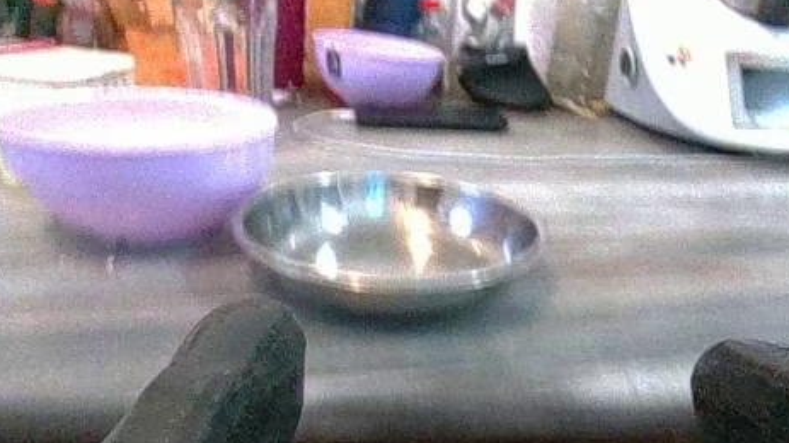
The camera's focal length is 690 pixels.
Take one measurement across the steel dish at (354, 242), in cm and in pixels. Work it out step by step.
True size ≈ 14.1 cm
Opposite edges: (234, 234), (535, 254)
Size in pixels = √((535 - 234)² + (254 - 234)²) = 302 px
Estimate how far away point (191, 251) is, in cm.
36.3
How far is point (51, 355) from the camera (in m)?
0.270
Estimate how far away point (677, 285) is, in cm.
37.3
